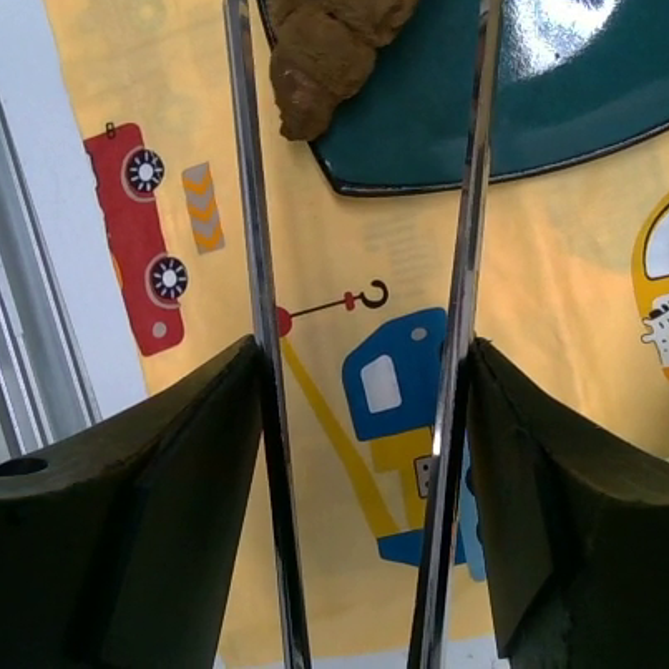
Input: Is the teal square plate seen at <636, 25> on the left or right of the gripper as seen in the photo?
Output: right
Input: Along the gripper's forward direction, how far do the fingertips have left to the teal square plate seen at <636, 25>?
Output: about 0.144 m
